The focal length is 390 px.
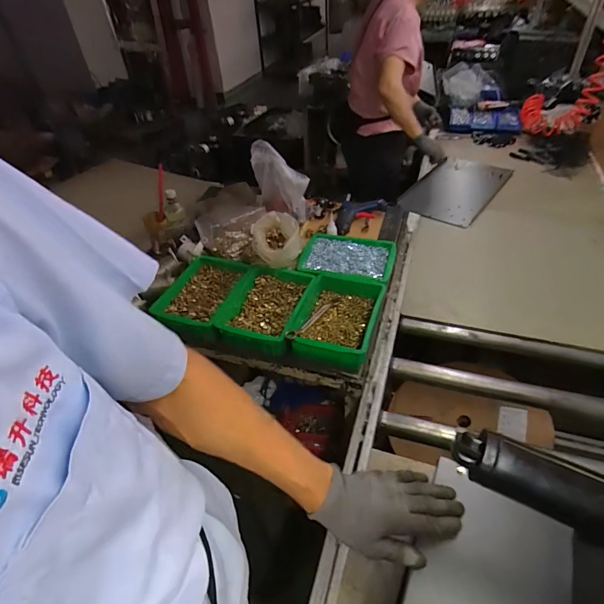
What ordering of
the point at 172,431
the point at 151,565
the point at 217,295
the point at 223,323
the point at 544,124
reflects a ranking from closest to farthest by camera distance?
the point at 151,565 → the point at 172,431 → the point at 223,323 → the point at 217,295 → the point at 544,124

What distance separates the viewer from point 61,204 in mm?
265

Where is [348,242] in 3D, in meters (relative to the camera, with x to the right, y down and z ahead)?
(0.136, -0.173, 1.139)

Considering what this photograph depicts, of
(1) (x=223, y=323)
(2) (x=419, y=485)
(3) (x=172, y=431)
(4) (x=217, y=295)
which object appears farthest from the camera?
(4) (x=217, y=295)

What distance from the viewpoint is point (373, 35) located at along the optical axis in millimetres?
1516

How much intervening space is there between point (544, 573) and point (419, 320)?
620 millimetres

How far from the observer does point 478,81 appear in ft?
6.50

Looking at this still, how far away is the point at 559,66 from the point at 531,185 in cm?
110.4

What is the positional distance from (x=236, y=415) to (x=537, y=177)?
5.386 feet

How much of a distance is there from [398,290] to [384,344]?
0.22 metres

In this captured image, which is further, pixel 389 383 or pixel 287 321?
pixel 389 383

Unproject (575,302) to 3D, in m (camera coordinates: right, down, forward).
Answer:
(0.649, 0.001, 0.923)

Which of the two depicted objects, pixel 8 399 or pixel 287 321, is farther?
pixel 287 321

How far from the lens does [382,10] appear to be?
145.9 centimetres

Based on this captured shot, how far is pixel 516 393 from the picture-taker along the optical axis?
851mm

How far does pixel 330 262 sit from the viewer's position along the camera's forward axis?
1101 millimetres

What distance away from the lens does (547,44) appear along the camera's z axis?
6.780ft

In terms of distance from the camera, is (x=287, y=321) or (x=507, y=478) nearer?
(x=507, y=478)

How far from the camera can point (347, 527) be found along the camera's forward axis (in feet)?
1.48

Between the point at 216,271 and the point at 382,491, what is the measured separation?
0.78m

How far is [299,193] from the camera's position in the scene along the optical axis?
1239 millimetres

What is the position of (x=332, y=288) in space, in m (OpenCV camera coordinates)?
(0.082, -0.035, 1.036)

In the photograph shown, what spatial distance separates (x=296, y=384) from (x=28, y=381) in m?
1.09
